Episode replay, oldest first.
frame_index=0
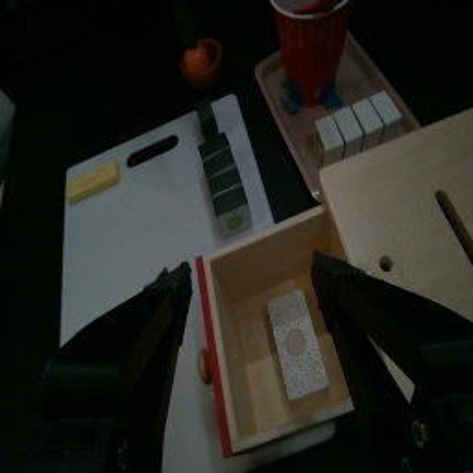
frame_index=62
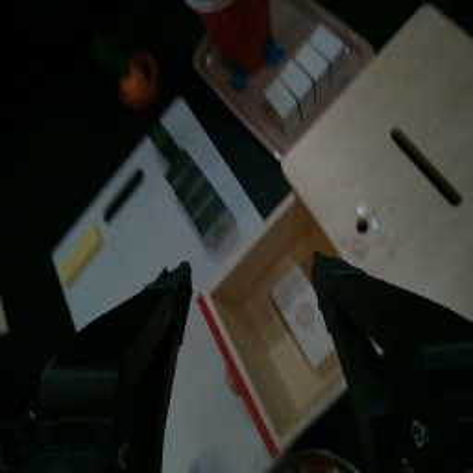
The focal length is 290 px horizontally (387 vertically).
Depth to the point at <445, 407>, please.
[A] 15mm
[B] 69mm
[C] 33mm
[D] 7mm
B
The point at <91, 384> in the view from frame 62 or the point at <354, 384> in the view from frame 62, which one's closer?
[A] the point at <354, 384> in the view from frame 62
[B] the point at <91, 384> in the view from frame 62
B
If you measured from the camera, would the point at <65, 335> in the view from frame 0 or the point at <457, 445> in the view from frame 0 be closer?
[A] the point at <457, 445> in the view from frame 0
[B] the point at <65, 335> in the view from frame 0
A
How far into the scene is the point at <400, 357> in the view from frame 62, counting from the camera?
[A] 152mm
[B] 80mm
B
